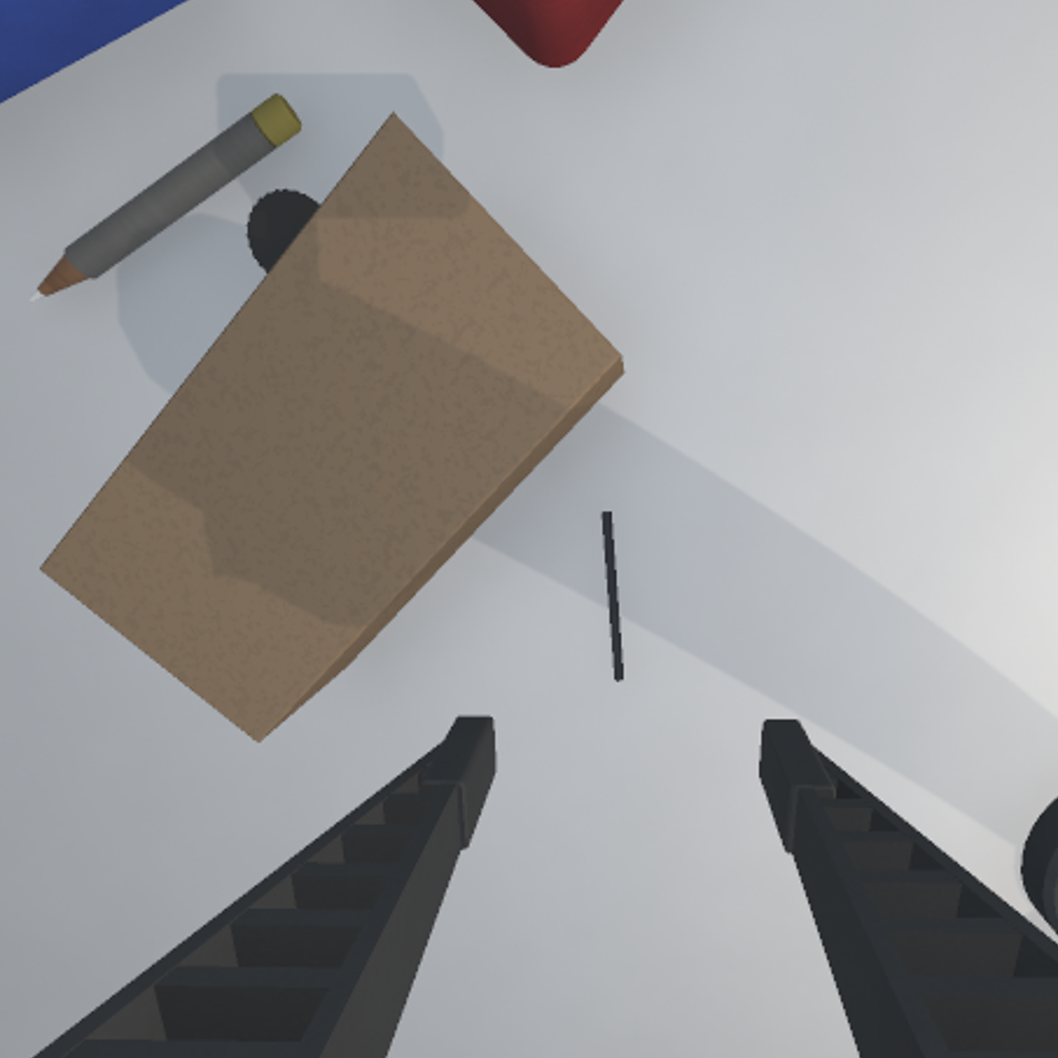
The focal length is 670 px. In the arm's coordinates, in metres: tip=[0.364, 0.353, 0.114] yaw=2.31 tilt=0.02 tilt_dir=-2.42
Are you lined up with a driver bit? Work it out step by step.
Driver bit: at (613, 596)
Where the gripper would land: (629, 598)
Gap right in the picture ≈ -0.007 m
Gap up in the picture ≈ 0.001 m
Picture right, in the arm's axes = (cos(yaw), sin(yaw)) = (cos(2.31), sin(2.31)) = (-0.674, 0.739)
Picture up, in the arm's axes = (-sin(yaw), cos(yaw)) = (-0.739, -0.674)
Move = gap right × picture right + gap up × picture up = -0.007 × (-0.674, 0.739) + 0.001 × (-0.739, -0.674) = (0.004, -0.006) m
Target = tip + move = (0.364, 0.353) + (0.004, -0.006) = (0.368, 0.347) m
Length of the move = √(0.004² + (-0.006)²) = 0.007 m
Lined up (within 0.02 m)? 0.007 < 0.02, so yes
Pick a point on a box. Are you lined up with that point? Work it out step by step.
Box: at (337, 440)
Where the gripper would land: (629, 598)
Gap right in the picture ≈ -0.082 m
Gap up in the picture ≈ 0.063 m
Picture right, in the arm's axes = (cos(yaw), sin(yaw)) = (cos(2.31), sin(2.31)) = (-0.674, 0.739)
Picture up, in the arm's axes = (-sin(yaw), cos(yaw)) = (-0.739, -0.674)
Move = gap right × picture right + gap up × picture up = -0.082 × (-0.674, 0.739) + 0.063 × (-0.739, -0.674) = (0.009, -0.103) m
Target = tip + move = (0.364, 0.353) + (0.009, -0.103) = (0.373, 0.250) m
Length of the move = √(0.009² + (-0.103)²) = 0.103 m
Lined up (within 0.02 m)? 0.103 ≥ 0.02, so no
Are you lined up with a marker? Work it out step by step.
Marker: at (173, 195)
Where the gripper would land: (629, 598)
Gap right in the picture ≈ -0.154 m
Gap up in the picture ≈ 0.140 m
Picture right, in the arm's axes = (cos(yaw), sin(yaw)) = (cos(2.31), sin(2.31)) = (-0.674, 0.739)
Picture up, in the arm's axes = (-sin(yaw), cos(yaw)) = (-0.739, -0.674)
Move = gap right × picture right + gap up × picture up = -0.154 × (-0.674, 0.739) + 0.140 × (-0.739, -0.674) = (0.000, -0.208) m
Target = tip + move = (0.364, 0.353) + (0.000, -0.208) = (0.364, 0.145) m
Length of the move = √(0.000² + (-0.208)²) = 0.208 m
Lined up (within 0.02 m)? 0.208 ≥ 0.02, so no
